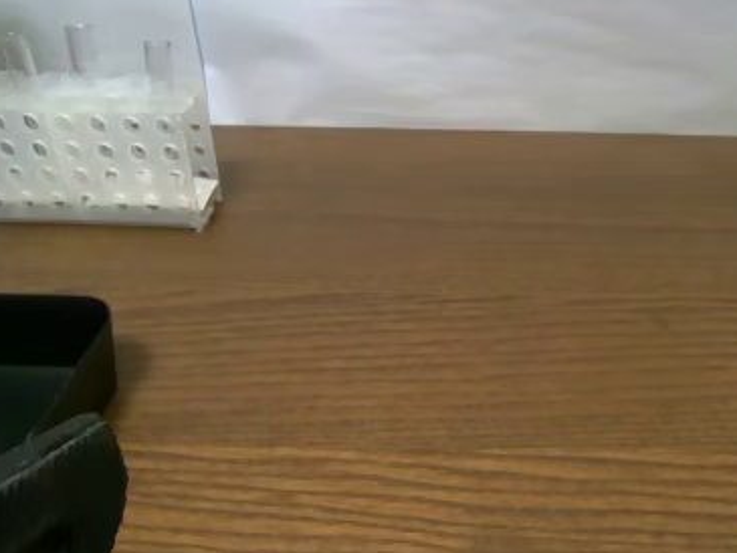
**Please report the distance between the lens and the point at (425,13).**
Estimated at 553 mm.

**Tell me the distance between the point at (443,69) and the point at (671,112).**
Around 215 mm, point to point.

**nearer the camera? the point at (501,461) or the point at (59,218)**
It looks like the point at (501,461) is nearer.

